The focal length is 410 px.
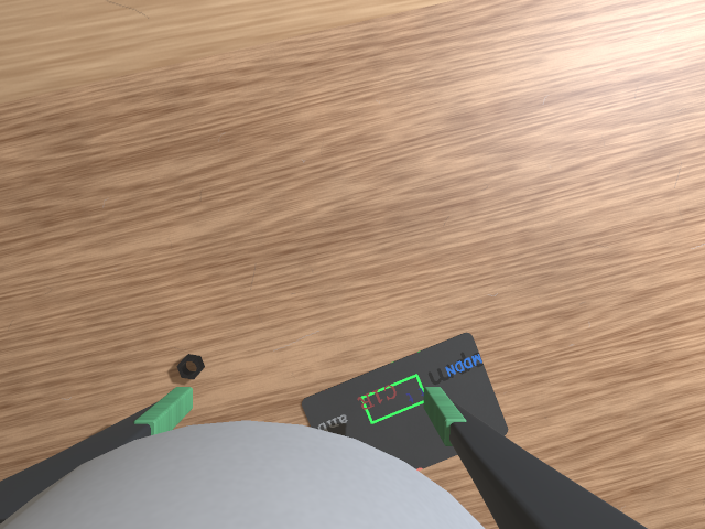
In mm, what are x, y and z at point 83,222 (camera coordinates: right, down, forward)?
(-119, -19, 179)

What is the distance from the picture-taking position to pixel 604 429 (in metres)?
0.197

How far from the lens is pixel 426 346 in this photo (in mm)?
190

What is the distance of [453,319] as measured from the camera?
0.189 meters

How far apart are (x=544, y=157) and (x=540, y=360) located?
0.311ft

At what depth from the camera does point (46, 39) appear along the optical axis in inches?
6.82

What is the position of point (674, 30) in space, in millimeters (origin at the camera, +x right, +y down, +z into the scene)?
(145, -105, 182)

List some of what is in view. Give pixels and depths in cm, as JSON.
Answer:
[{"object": "nut", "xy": [187, 373], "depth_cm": 18.3}, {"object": "card", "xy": [397, 401], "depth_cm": 19.0}]

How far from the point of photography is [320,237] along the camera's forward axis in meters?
0.184

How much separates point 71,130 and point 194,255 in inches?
2.92

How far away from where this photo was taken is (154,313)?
183 mm

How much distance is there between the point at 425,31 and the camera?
0.178 m

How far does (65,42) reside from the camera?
17.4 centimetres

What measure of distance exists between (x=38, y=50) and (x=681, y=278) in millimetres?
307

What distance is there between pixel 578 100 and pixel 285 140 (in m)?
0.133
